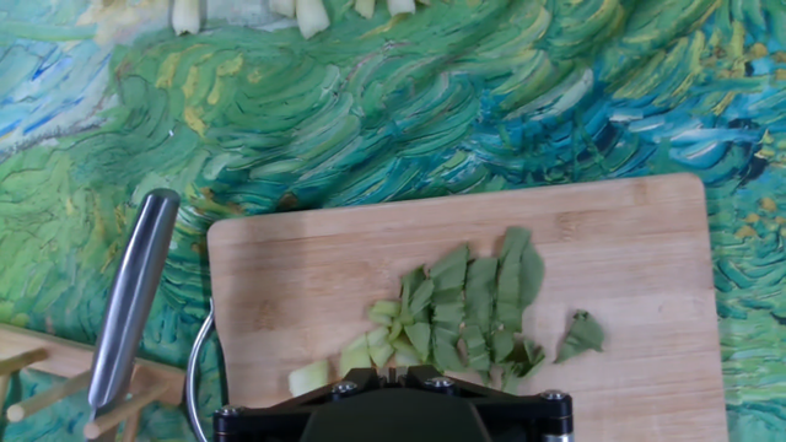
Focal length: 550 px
Work out whether the knife at (138, 276) or the leaf at (585, 337) is the more distant one. -> leaf
Please tell me how long the knife at (138, 276) is. I need it in centimetres. -> 13.2
Give an estimate of the distance between the bamboo cutting board at (303, 264) and the wooden rack at (33, 350). I need it in centimetres. -> 19.0
